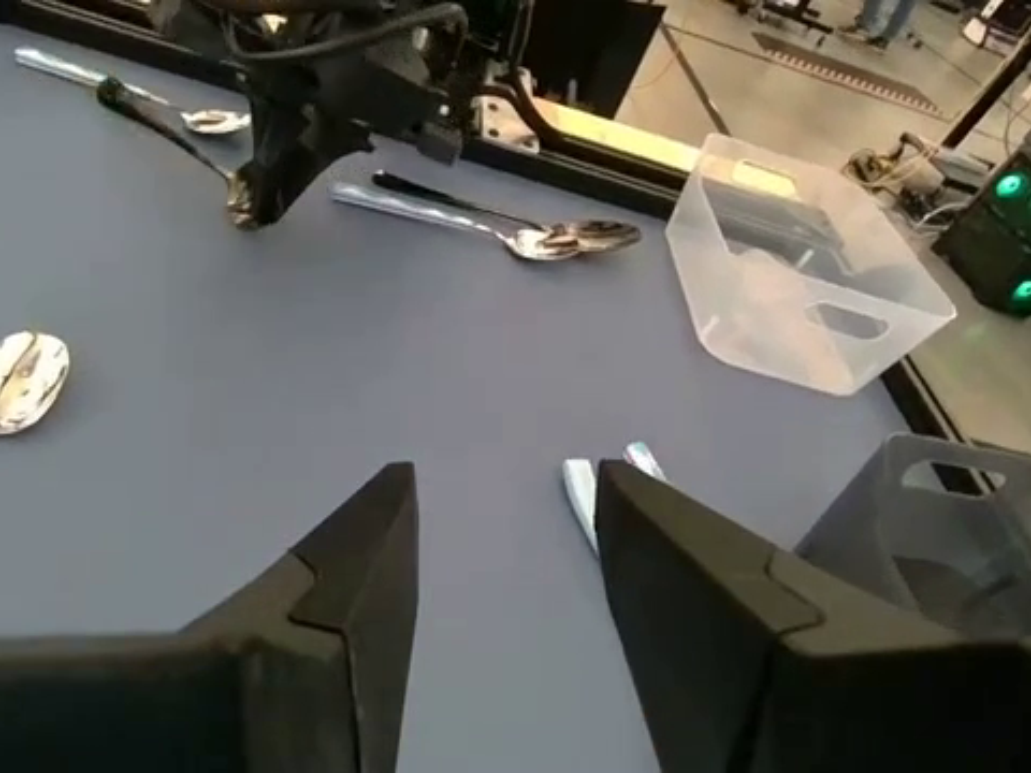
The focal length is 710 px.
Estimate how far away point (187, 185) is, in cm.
46.1
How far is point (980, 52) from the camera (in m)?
4.448
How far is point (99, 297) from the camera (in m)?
0.368
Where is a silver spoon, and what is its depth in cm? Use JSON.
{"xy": [535, 245], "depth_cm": 50.1}
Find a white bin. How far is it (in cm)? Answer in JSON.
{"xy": [817, 299], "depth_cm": 43.1}
